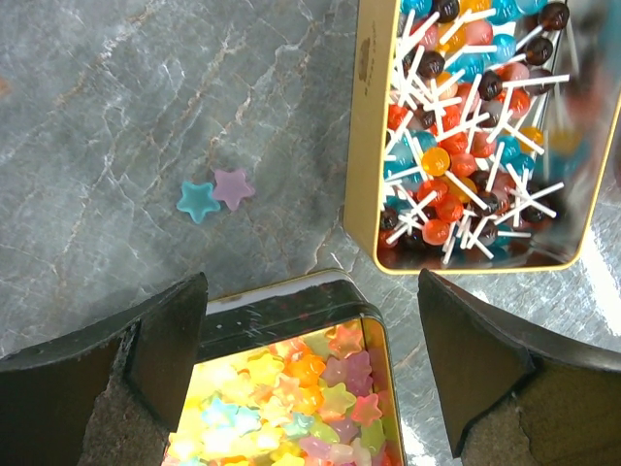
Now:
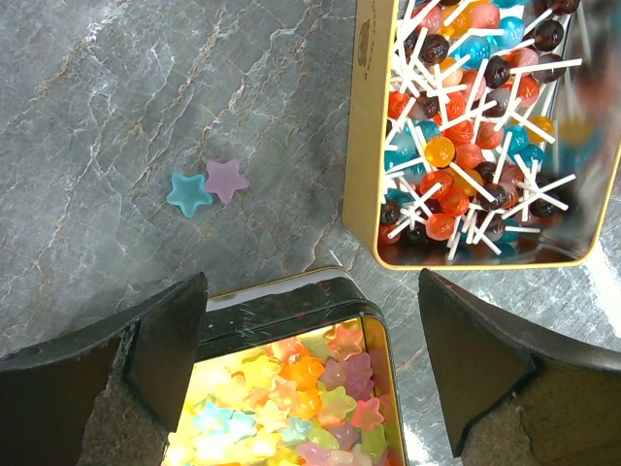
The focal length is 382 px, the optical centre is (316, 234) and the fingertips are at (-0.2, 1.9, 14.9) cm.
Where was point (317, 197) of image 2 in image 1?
[319, 204]
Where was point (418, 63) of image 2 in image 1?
[416, 78]
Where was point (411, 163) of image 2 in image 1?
[409, 172]
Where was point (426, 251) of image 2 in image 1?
[422, 255]
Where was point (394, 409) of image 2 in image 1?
[392, 404]
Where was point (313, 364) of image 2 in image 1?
[315, 362]
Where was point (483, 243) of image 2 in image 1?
[477, 247]
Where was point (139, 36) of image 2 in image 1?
[151, 52]
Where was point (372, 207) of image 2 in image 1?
[371, 215]
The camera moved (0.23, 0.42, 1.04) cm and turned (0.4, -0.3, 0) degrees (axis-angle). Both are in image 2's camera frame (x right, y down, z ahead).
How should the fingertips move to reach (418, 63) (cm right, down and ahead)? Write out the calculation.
Same point in image 1: (416, 78)
Lens distortion: small
Corrected for the turn = (416, 78) rotated by (-0.4, 0.3, 0) degrees = (418, 81)
Parallax in y = 81 - 63 = 18 px
Pixels from centre = 81 - 234 = -153 px
Depth = (focal length * move down - pixels from centre * move ahead) / parallax = (382 * 0.42 - (-153) * 1.04) / 18 = (160.44 - (-159.12)) / 18 = 319.56 / 18 = 17.8 cm
Right of the camera = (x - centre x) * depth / focal length = (418 - 316) * 17.8 / 382 = 4.8 cm
Down from the camera = (y - centre y) * depth / focal length = (63 - 234) * 17.8 / 382 = -8.0 cm
Offset = (right, down, depth) - fingertips = (4.8, -8.0, 17.8) - (-0.2, 1.9, 14.9) = (5.0, -9.9, 2.9) cm
Is that point where the fingertips would close? no
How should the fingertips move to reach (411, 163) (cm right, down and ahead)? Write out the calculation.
Same point in image 1: (409, 172)
Lens distortion: small
Corrected for the turn = (409, 172) rotated by (-0.4, 0.3, 0) degrees = (411, 175)
Parallax in y = 175 - 163 = 12 px
Pixels from centre = 175 - 234 = -59 px
Depth = (focal length * move down - pixels from centre * move ahead) / parallax = (382 * 0.42 - (-59) * 1.04) / 12 = (160.44 - (-61.36)) / 12 = 221.8 / 12 = 18.5 cm
Right of the camera = (x - centre x) * depth / focal length = (411 - 316) * 18.5 / 382 = 4.6 cm
Down from the camera = (y - centre y) * depth / focal length = (163 - 234) * 18.5 / 382 = -3.4 cm
Offset = (right, down, depth) - fingertips = (4.6, -3.4, 18.5) - (-0.2, 1.9, 14.9) = (4.8, -5.3, 3.6) cm
Is that point where the fingertips would close? no
